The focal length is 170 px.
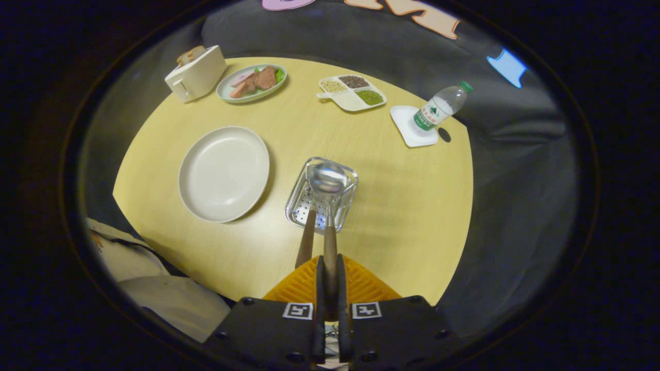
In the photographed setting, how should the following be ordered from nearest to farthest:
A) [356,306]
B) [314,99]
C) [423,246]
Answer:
[356,306] → [423,246] → [314,99]

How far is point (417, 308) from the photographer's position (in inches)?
2.07

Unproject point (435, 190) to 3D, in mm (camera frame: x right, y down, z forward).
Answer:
(247, -3, 360)

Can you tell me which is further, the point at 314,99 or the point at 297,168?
the point at 314,99

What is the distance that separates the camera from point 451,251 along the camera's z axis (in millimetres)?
332

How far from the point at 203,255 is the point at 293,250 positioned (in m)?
0.202

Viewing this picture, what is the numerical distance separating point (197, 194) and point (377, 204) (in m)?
0.374

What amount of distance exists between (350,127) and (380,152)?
0.313ft

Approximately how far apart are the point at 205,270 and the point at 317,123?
1.474 feet

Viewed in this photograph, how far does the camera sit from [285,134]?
13.19 inches

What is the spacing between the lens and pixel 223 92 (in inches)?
12.74

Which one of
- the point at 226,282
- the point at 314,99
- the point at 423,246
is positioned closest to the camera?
the point at 226,282

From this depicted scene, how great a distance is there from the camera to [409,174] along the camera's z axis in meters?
0.358

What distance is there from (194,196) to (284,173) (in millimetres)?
208

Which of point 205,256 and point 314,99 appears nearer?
point 205,256

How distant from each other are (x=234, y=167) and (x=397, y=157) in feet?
1.165

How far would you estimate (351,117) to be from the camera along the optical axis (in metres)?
0.370

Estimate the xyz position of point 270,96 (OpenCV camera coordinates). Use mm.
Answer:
(-167, -288, 354)

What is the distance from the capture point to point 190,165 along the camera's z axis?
10.30 inches

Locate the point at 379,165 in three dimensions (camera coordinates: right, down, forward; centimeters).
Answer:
(9.7, -6.5, 35.1)

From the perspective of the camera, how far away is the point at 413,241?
0.323 m

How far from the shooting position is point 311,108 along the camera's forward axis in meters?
0.361

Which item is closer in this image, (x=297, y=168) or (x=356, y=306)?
(x=356, y=306)
